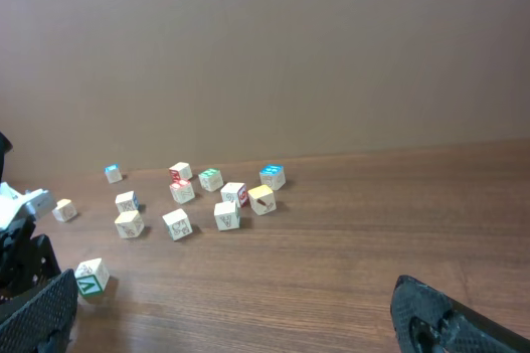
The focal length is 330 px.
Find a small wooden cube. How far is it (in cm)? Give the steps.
Pixel: (261, 193)
Edges: (259, 187), (265, 212)
Apparent size = sqrt((265 - 259)**2 + (212 - 187)**2) = 26 px
True size ~ 3.8 cm
Depth = focal length * true size / apparent size = 330 * 3.8 / 26 = 48.2 cm
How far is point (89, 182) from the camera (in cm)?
76.2
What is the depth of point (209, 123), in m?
0.655
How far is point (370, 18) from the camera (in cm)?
48.9
